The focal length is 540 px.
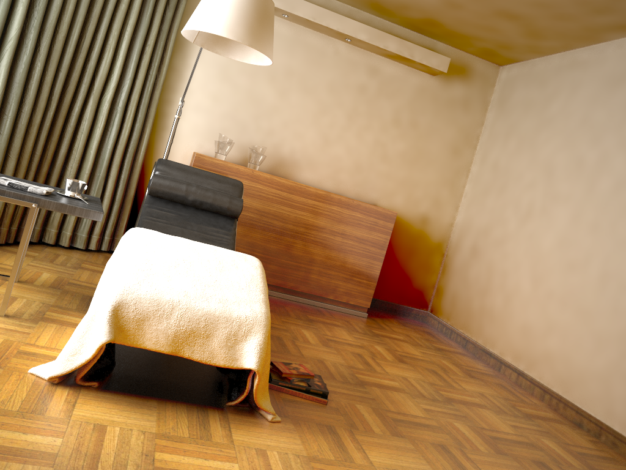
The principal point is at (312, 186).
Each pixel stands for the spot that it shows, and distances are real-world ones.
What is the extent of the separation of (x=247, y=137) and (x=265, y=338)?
2682 millimetres

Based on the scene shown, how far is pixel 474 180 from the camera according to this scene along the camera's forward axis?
194 inches

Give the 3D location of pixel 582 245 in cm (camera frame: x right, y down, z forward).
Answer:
(175, 39, 351)

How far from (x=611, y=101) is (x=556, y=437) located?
7.13 ft

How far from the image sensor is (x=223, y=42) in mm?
2775

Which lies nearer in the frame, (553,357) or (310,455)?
(310,455)

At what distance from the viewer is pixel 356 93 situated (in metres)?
4.69

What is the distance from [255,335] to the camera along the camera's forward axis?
6.54ft

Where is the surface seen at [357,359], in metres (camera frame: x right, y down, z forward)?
(0.26, 1.01, 3.17)

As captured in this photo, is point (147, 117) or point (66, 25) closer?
point (66, 25)

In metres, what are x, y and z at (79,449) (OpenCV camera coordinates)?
(-0.65, 0.74, 1.51)

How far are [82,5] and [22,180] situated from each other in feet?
4.37

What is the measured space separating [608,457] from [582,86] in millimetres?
2452

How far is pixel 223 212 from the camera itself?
3.28 metres

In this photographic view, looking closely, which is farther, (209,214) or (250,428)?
(209,214)

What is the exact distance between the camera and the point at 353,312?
4.37m

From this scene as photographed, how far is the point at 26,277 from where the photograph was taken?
9.42 feet

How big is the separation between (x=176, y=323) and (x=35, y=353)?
0.58 metres

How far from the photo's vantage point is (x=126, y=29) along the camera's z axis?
3718 millimetres

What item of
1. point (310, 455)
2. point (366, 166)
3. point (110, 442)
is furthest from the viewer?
point (366, 166)

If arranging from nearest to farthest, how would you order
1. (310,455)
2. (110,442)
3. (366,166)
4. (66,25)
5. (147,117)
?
(110,442)
(310,455)
(66,25)
(147,117)
(366,166)

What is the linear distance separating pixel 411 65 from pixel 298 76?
1.01 meters

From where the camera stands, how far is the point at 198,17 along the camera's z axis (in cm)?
242
